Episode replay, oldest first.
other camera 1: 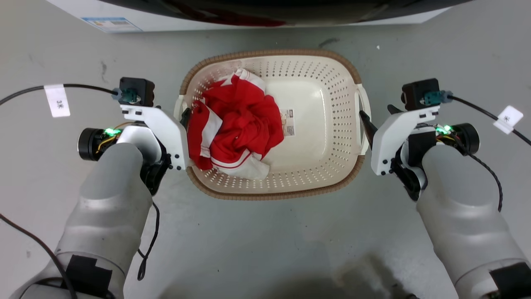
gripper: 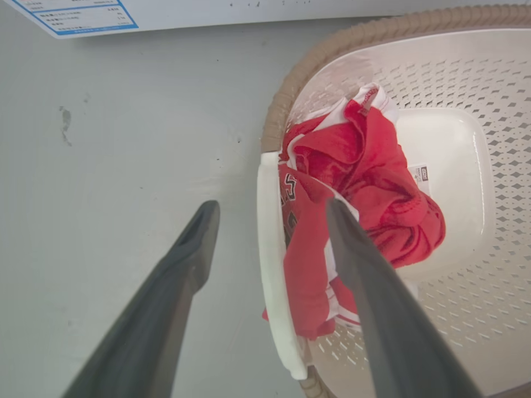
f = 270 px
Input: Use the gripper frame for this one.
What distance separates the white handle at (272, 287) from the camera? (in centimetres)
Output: 14.7 centimetres
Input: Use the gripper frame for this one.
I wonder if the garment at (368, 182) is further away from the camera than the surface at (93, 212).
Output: Nope
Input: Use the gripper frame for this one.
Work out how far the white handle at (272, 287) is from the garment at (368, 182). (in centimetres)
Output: 12.1 centimetres
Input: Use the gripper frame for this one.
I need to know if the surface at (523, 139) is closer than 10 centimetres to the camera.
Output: Nope
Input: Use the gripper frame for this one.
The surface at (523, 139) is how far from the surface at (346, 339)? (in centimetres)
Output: 27.7 centimetres
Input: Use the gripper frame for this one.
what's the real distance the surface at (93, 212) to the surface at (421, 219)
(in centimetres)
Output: 31.8 centimetres
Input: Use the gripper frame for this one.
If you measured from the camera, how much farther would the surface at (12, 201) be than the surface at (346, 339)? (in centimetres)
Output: 8.4 centimetres
